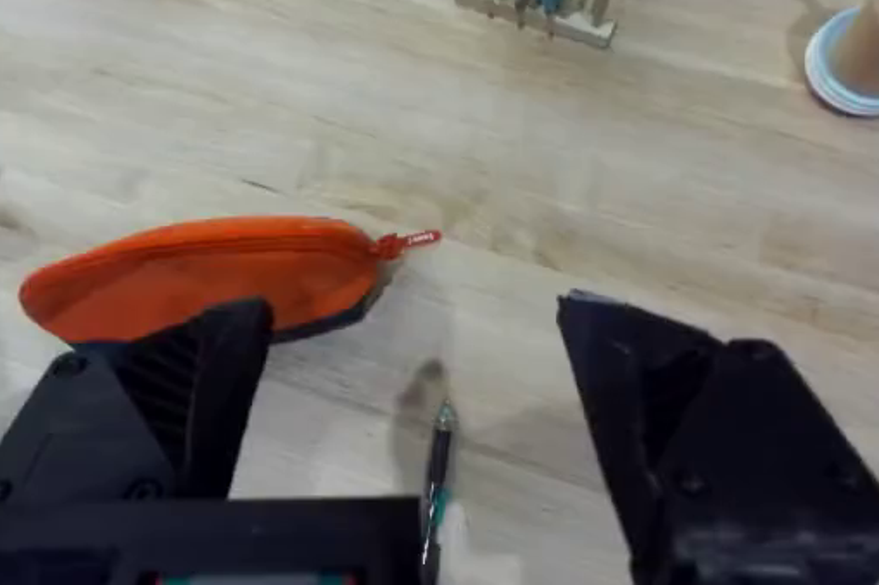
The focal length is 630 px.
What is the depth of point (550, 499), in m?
0.415
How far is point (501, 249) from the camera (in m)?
0.458
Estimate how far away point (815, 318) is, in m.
0.427
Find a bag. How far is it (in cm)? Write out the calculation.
Pixel: (130, 289)
Edges: (26, 281), (380, 277)
Span in the image = √((380 - 26)² + (281 - 277)²) = 354 px
Actual span ≈ 21.9 cm
Distance = focal length · actual span / span in the image = 630 · 21.9 / 354 = 39.0 cm
